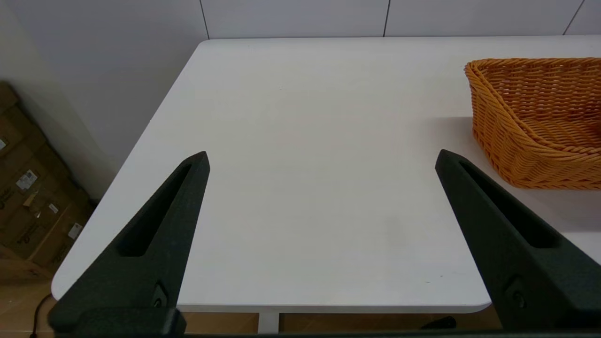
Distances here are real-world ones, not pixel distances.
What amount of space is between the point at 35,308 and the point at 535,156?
52.61 inches

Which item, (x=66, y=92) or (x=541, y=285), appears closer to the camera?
(x=541, y=285)

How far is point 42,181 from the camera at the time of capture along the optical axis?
944 millimetres

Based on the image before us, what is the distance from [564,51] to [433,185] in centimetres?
54.7

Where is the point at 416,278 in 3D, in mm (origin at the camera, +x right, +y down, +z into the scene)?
(107, 101, 290)

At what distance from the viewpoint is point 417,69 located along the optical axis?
1.901ft

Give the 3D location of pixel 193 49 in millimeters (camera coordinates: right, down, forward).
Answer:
(-258, -285, 694)

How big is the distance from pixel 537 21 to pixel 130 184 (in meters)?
0.862

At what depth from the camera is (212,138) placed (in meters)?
0.438

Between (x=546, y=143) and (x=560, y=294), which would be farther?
(x=546, y=143)

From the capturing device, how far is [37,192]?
932mm

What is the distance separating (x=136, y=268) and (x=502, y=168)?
0.411 meters

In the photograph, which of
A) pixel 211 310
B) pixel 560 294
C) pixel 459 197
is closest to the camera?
pixel 560 294

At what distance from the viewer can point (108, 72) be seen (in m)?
0.730

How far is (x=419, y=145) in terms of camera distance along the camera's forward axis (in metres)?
0.427

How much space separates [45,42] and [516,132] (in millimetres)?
911

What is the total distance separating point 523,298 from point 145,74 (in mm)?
842

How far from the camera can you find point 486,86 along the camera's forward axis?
356 millimetres

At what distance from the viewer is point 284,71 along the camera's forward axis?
577 mm

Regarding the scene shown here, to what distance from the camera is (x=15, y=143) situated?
33.66 inches

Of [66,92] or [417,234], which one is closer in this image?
[417,234]

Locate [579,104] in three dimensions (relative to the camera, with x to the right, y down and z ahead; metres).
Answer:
(0.401, -0.101, 0.439)

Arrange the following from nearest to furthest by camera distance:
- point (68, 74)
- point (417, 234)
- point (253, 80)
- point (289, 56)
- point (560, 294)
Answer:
1. point (560, 294)
2. point (417, 234)
3. point (253, 80)
4. point (289, 56)
5. point (68, 74)
